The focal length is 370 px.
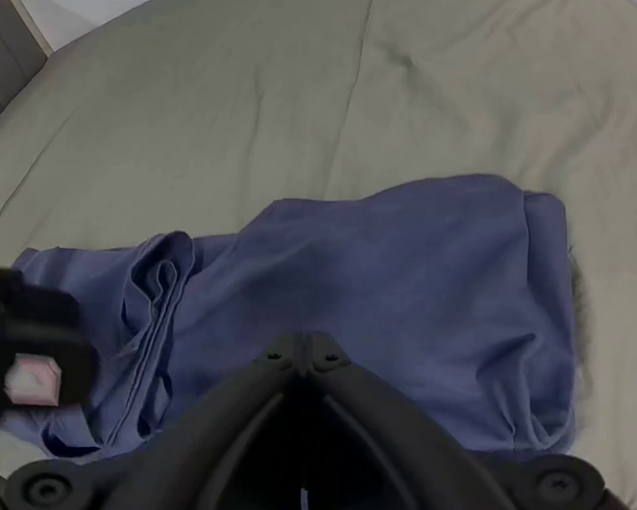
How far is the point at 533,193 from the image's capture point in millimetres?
193

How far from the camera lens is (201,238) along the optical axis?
0.262 metres

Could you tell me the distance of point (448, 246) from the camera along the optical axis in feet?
0.626

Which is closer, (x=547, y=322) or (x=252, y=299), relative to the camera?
(x=547, y=322)

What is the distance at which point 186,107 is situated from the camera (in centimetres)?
39.9

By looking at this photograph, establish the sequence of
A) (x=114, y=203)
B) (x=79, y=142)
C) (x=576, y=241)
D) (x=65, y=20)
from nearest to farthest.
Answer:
(x=576, y=241)
(x=114, y=203)
(x=79, y=142)
(x=65, y=20)

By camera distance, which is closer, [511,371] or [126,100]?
[511,371]

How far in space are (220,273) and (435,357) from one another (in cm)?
14.1

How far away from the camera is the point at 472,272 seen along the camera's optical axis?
0.595 ft

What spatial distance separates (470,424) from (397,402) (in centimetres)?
9.9

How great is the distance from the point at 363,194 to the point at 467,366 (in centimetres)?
14.5

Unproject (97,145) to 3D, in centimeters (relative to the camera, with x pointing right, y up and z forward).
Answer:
(-29.1, 13.3, 41.6)

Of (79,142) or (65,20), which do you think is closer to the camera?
(79,142)

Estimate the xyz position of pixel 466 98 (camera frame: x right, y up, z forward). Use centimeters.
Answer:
(13.2, 13.0, 28.7)

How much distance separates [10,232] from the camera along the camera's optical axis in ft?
1.221

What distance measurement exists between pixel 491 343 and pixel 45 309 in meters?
0.253

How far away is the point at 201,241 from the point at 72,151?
338 millimetres

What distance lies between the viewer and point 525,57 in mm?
297

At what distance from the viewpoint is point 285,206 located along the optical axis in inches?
9.96

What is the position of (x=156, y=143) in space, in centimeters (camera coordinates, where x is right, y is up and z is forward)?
(-18.0, 11.8, 37.3)

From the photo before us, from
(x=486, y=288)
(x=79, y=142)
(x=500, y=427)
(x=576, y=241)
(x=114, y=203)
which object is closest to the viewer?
(x=500, y=427)

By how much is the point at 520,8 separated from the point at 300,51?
0.288 metres

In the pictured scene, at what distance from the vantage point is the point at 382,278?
200mm
